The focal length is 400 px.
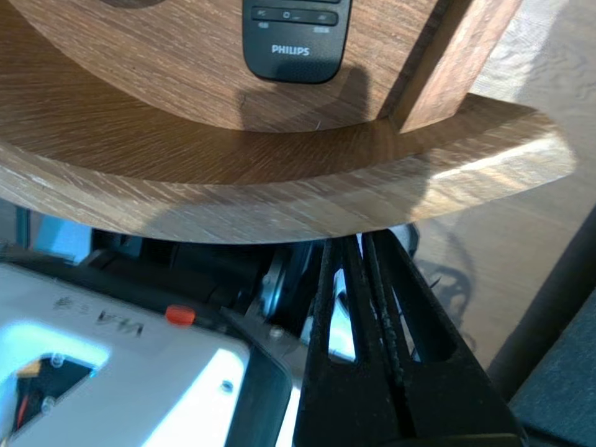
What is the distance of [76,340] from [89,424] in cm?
7.4

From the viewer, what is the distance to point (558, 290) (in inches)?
30.31

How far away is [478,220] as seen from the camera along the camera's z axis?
0.754 meters

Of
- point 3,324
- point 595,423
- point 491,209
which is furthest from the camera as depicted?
point 491,209

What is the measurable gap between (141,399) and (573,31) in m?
0.769

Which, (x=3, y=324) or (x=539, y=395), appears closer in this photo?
(x=3, y=324)

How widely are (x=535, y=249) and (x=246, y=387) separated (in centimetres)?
68.0

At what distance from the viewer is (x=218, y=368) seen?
0.255 metres

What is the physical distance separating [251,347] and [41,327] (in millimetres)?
129

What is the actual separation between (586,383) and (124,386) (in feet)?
2.108

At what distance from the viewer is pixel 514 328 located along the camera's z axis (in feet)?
2.663

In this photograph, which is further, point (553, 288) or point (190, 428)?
point (553, 288)

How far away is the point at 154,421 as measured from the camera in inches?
7.09

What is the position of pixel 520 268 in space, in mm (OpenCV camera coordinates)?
(427, 86, 770)

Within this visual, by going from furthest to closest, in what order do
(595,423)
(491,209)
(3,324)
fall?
1. (491,209)
2. (595,423)
3. (3,324)

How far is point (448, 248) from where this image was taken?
782 mm

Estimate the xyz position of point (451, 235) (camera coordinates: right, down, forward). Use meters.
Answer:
(0.294, 0.023, 0.772)

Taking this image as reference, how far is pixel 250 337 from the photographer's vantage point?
0.942 feet

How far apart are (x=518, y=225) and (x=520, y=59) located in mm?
288

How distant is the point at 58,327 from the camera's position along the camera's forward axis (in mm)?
231

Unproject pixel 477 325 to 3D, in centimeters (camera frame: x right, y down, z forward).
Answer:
(36.8, 20.8, 82.4)

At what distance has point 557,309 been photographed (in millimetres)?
782

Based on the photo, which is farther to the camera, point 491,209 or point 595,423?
point 491,209
